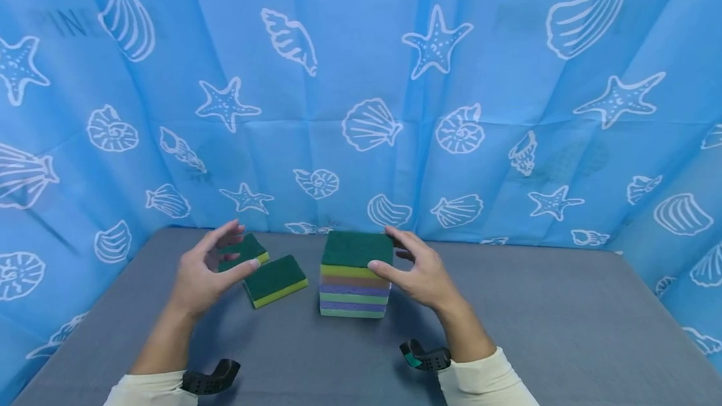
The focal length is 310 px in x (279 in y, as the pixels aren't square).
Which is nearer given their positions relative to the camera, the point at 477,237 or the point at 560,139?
the point at 560,139

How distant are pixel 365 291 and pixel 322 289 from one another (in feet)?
0.221

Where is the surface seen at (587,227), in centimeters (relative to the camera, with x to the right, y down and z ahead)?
(44.7, 5.4, 61.8)

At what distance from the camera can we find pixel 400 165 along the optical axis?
1.790 feet

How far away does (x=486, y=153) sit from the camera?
0.523 metres

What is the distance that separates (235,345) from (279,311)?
0.279 ft

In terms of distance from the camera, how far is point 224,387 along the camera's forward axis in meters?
0.361

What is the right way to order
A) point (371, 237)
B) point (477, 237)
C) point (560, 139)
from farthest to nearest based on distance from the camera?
point (477, 237) → point (560, 139) → point (371, 237)

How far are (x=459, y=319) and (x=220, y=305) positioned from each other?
0.397m

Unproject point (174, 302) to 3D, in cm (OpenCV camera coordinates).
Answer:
(-21.8, 12.8, 35.2)

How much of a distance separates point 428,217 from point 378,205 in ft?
0.353

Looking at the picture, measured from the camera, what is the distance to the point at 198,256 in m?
0.371

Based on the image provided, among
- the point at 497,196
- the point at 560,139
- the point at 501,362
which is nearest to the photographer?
the point at 501,362

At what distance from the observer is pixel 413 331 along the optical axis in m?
0.503

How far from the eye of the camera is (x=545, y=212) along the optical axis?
59.1 cm

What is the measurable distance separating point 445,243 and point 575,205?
252mm

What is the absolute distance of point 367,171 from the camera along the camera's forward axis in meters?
0.570

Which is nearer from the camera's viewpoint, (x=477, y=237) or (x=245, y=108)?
(x=245, y=108)

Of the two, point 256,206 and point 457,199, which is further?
point 256,206

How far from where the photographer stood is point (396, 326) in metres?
0.510

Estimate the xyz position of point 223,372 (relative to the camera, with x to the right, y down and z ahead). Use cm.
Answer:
(-17.0, 23.3, 37.1)

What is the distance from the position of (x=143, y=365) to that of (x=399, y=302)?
36.0cm

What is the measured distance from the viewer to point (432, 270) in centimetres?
39.2
